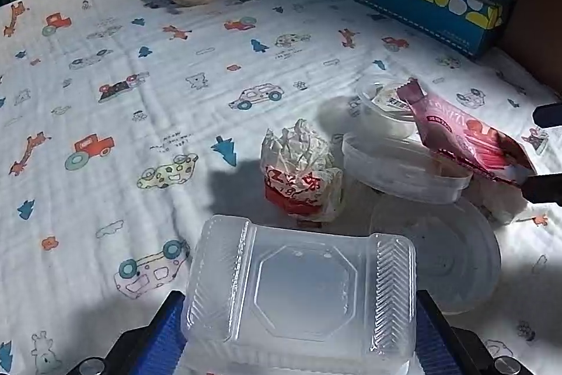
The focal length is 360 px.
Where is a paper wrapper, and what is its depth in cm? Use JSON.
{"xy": [302, 173], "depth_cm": 20.5}
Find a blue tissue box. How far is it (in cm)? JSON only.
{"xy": [460, 20], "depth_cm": 39.5}
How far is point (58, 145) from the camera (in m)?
0.256
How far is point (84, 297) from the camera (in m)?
0.184
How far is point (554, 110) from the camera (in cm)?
21.7
